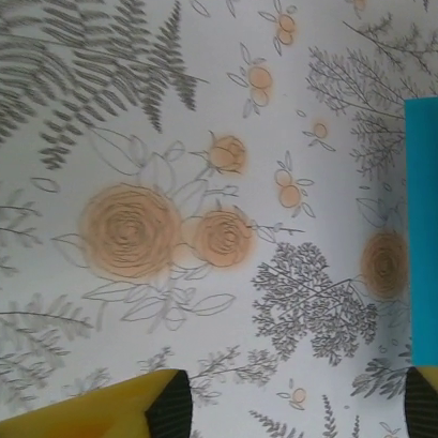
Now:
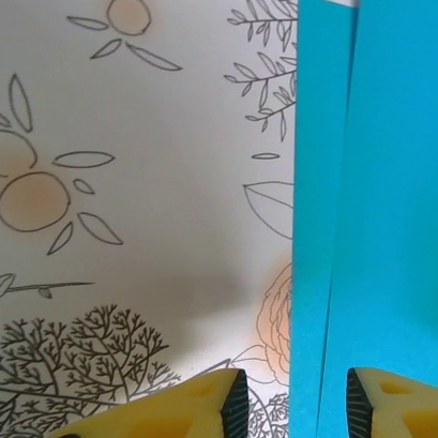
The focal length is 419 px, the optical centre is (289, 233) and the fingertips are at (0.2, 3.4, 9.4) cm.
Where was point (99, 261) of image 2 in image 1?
[307, 223]
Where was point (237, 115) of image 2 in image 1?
[353, 169]
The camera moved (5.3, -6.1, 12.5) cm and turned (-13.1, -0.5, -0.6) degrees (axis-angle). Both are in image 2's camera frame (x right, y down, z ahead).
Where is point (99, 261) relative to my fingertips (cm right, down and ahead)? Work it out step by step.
Match in image 1: (307, 223)
Lens distortion: small
With the camera's turn undone = (307, 223) rotated by (13.1, 0.5, 0.6) degrees = (312, 125)
Disparity in x = 312 - 99 = 213 px
Pixels from centre = 312 - 289 = 23 px
Depth = (focal length * move right - pixels from centre * move ahead) / disparity = (419 * 5.3 - 23 * 12.5) / 213 = (2220.7 - 287.5) / 213 = 1933.2 / 213 = 9.1 cm
Right of the camera = (x - centre x) * depth / focal length = (99 - 289) * 9.1 / 419 = -4.1 cm
Down from the camera = (y - centre y) * depth / focal length = (261 - 233) * 9.1 / 419 = 0.6 cm
From the fingertips = (right, down, depth) - fingertips = (-4.1, 0.6, 9.1) - (0.2, 3.4, 9.4) = (-4.3, -2.8, -0.3) cm
Would the fingertips close on that exact spot? no
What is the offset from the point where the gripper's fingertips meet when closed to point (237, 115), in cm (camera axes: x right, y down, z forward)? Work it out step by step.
Match in image 1: (353, 169)
Lens distortion: small
With the camera's turn undone = (353, 169) rotated by (13.1, 0.5, 0.6) degrees = (362, 66)
Disparity in x = 362 - 237 = 125 px
Pixels from centre = 362 - 289 = 73 px
Depth = (focal length * move right - pixels from centre * move ahead) / disparity = (419 * 5.3 - 73 * 12.5) / 125 = (2220.7 - 912.5) / 125 = 1308.2 / 125 = 10.5 cm
Right of the camera = (x - centre x) * depth / focal length = (237 - 289) * 10.5 / 419 = -1.3 cm
Down from the camera = (y - centre y) * depth / focal length = (115 - 233) * 10.5 / 419 = -3.0 cm
From the fingertips = (right, down, depth) - fingertips = (-1.3, -3.0, 10.5) - (0.2, 3.4, 9.4) = (-1.5, -6.4, 1.1) cm
Would the fingertips close on that exact spot? no
